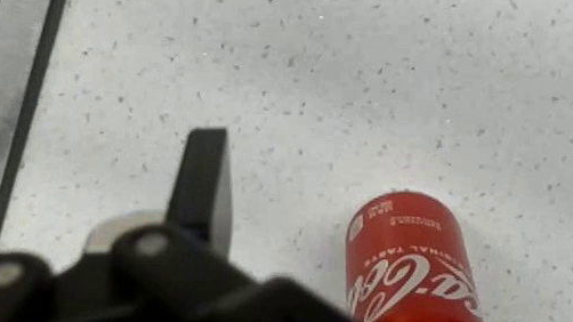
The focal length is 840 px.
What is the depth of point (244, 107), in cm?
38.8
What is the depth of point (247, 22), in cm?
37.4
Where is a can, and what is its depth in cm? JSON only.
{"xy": [409, 265], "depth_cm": 34.9}
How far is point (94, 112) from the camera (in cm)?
39.1
